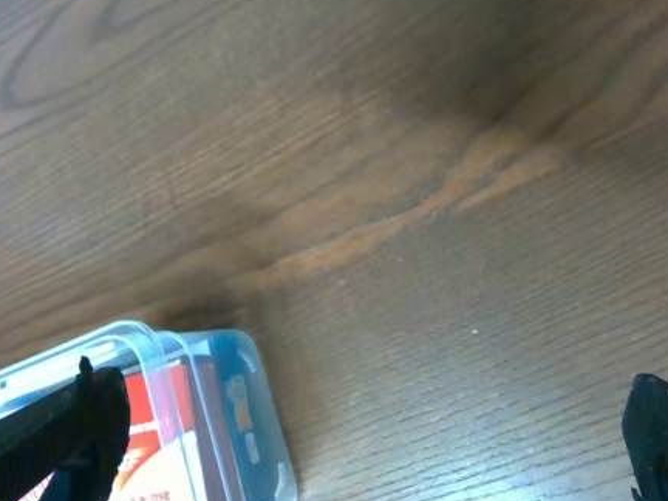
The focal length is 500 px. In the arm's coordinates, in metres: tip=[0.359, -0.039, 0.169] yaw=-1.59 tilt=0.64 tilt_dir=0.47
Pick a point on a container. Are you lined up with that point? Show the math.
Container: at (206, 453)
Going straight down, the gripper lands at: (490, 336)
Error right in the picture ≈ -0.133 m
Error up in the picture ≈ -0.057 m
Picture right, in the arm's axes = (cos(yaw), sin(yaw)) = (cos(-1.59), sin(-1.59)) = (-0.019, -1.000)
Picture up, in the arm's axes = (-sin(yaw), cos(yaw)) = (1.000, -0.019)
Move = error right × picture right + error up × picture up = -0.133 × (-0.019, -1.000) + (-0.057) × (1.000, -0.019) = (-0.054, 0.134) m
Goal = tip + move = (0.359, -0.039) + (-0.054, 0.134) = (0.305, 0.095) m
Distance to move = √((-0.054)² + 0.134²) = 0.144 m
Lined up (within 0.02 m)? 0.144 ≥ 0.02, so no
